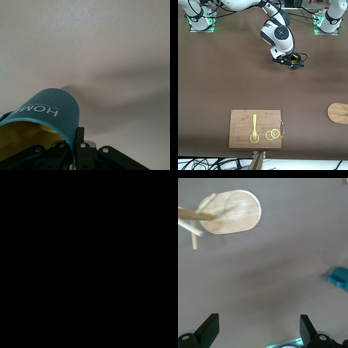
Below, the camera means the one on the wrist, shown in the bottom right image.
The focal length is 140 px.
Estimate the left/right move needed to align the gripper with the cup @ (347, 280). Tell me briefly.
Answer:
About 27.2 cm to the right.
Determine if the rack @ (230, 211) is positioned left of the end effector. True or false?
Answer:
True
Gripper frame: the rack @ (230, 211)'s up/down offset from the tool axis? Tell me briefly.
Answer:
It's 21.7 cm up.
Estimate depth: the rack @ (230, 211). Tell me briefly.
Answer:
I'd say 47.1 cm.
